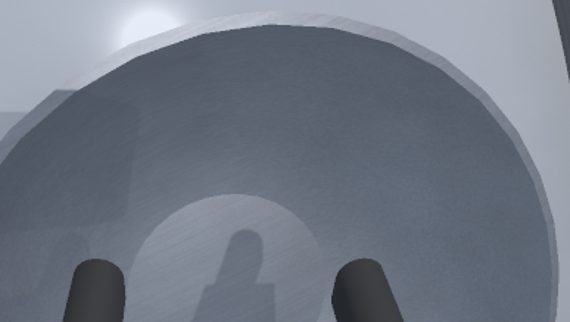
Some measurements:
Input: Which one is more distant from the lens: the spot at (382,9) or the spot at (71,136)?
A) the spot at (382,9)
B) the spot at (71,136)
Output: A)
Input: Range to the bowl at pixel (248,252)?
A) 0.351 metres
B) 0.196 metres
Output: B)
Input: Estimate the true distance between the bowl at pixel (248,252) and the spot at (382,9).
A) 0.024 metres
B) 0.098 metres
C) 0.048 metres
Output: B)
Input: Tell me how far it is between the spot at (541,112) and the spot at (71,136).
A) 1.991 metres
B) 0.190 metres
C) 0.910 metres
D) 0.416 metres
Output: B)
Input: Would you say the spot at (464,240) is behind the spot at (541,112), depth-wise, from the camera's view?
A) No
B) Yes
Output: A)
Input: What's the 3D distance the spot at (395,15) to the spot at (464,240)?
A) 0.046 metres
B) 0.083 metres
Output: B)
